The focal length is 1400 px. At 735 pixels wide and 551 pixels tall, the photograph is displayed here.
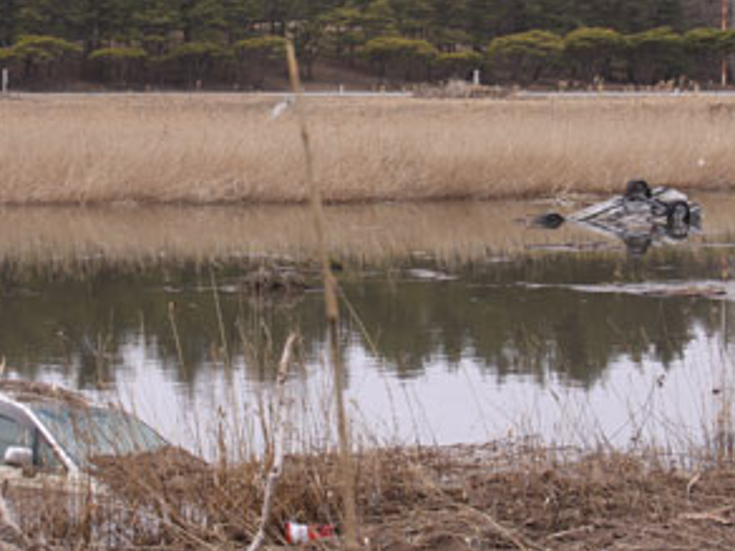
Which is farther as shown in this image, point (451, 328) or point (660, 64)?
point (660, 64)

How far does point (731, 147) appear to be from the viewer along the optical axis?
92.8 ft

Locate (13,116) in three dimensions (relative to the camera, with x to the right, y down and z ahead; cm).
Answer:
(-749, -336, 2947)

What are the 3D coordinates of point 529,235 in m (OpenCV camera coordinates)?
(2.45, -0.61, 21.28)

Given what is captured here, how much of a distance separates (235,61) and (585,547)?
45199mm

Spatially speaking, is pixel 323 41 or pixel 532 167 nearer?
pixel 532 167

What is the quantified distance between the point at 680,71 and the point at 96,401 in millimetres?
46100

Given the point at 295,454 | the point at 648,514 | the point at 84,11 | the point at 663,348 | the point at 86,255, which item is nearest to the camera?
the point at 648,514

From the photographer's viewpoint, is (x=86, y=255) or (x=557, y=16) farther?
(x=557, y=16)

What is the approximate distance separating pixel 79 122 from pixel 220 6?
65.8 ft

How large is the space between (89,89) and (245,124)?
20025 mm

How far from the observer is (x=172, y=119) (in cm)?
3031

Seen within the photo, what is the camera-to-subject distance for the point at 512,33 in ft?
171

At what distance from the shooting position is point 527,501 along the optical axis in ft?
19.3

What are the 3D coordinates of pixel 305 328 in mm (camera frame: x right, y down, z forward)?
(-572, 488, 12974)

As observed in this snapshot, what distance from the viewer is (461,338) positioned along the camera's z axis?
43.2 ft

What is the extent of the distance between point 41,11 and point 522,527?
144 feet

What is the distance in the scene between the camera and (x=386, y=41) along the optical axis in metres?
48.0

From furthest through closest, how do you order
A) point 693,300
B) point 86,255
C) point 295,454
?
point 86,255 > point 693,300 > point 295,454

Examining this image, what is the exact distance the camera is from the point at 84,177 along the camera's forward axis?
2528 centimetres

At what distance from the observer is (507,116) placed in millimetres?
30827

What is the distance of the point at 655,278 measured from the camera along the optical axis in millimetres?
16834

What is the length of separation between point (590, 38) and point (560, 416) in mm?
42118
